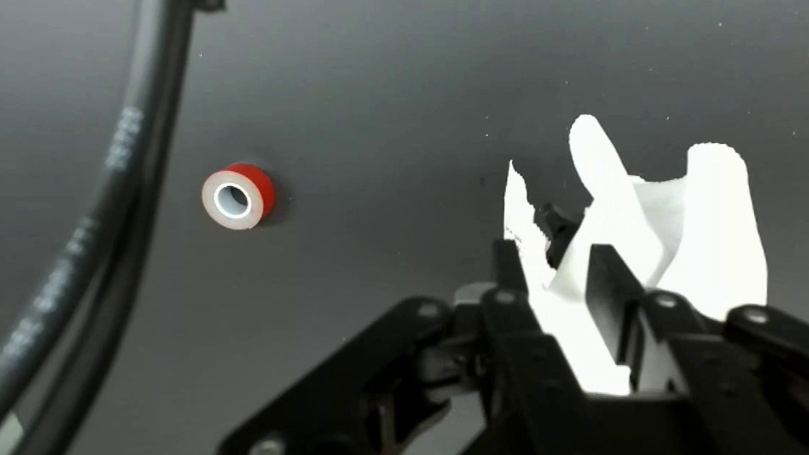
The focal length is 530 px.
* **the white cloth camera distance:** 19.4 centimetres
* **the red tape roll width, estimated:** 5.8 centimetres
